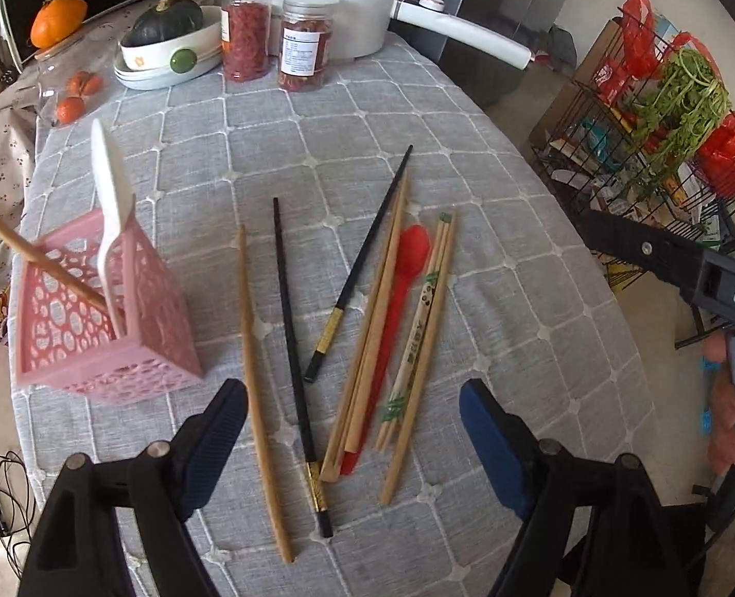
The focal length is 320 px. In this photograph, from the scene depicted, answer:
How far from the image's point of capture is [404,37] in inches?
18.24

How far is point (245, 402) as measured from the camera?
104mm

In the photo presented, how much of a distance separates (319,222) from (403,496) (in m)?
0.21

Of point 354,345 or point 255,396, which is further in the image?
point 354,345

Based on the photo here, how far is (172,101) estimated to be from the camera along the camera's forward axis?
266mm

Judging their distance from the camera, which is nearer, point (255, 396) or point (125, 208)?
point (125, 208)

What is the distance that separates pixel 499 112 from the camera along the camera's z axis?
3.112ft

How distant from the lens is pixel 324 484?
0.17 metres

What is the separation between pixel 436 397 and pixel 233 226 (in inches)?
7.67

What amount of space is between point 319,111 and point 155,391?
0.30 m

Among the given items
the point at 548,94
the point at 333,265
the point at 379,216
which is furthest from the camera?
the point at 548,94

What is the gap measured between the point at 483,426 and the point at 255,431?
0.14 m

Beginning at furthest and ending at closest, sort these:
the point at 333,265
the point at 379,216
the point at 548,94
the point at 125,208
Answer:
1. the point at 548,94
2. the point at 379,216
3. the point at 333,265
4. the point at 125,208

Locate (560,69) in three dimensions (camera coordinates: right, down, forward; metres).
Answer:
(1.516, -1.757, 1.615)

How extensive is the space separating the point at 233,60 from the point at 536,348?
436 mm

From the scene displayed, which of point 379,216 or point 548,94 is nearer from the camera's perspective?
point 379,216

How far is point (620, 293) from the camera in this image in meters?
0.58

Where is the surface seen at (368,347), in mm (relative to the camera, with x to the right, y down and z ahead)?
(1, 31, 200)

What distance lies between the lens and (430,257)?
24.3cm

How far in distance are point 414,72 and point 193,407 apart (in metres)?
0.48

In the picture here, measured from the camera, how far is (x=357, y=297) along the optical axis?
22.2 cm

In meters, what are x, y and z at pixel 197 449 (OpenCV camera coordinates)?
(-0.045, 0.040, 0.068)

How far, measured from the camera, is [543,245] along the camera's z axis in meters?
0.28
